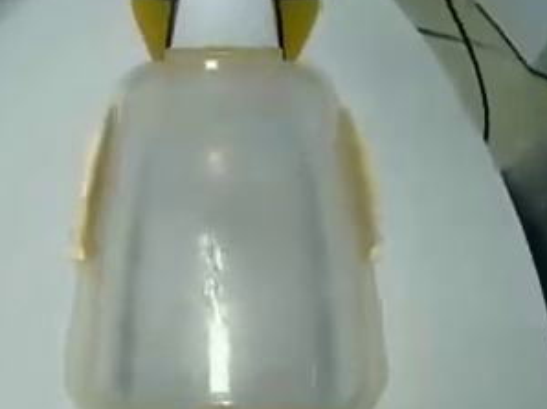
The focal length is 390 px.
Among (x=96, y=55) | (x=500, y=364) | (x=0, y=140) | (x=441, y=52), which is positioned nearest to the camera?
(x=500, y=364)

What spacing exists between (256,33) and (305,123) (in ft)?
0.50

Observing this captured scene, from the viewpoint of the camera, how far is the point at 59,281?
0.623 ft

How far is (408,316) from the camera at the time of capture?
0.669 feet

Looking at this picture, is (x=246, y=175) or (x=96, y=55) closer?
(x=246, y=175)

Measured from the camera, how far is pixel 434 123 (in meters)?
0.29

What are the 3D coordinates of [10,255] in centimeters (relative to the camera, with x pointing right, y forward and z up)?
(-15.8, 19.4, -2.7)

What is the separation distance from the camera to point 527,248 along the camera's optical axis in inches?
9.58

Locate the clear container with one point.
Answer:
(219, 250)

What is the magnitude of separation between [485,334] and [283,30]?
0.21 metres

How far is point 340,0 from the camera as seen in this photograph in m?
0.39

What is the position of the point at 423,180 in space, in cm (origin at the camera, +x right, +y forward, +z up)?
(10.5, 25.9, 1.9)

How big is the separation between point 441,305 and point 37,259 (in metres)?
0.24

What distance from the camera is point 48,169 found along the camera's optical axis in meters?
0.23

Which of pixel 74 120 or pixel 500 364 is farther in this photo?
pixel 74 120

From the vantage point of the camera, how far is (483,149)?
290 millimetres

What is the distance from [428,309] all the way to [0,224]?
27.0cm

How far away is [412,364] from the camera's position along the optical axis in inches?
7.46
